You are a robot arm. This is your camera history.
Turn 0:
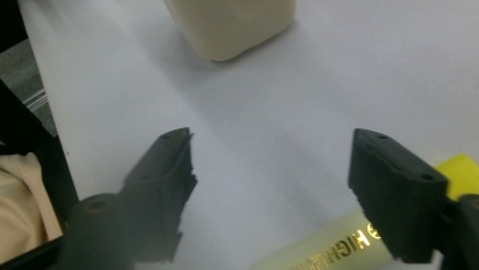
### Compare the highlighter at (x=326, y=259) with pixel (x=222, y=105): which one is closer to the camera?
the highlighter at (x=326, y=259)

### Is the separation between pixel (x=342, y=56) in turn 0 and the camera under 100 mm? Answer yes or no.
no

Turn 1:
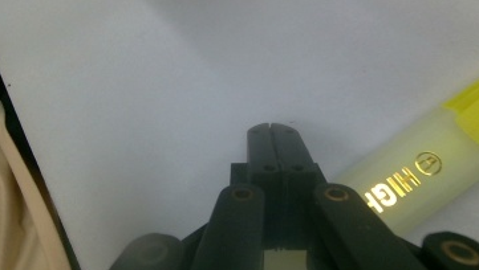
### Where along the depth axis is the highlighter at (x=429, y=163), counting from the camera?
87 mm

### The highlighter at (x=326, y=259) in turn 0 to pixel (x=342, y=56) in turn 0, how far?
130 mm

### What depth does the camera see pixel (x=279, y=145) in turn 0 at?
169 mm

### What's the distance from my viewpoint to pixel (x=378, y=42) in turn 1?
116 mm

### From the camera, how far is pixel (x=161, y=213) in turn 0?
71 mm

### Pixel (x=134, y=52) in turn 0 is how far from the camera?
237 mm

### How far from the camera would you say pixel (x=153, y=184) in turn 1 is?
120 mm

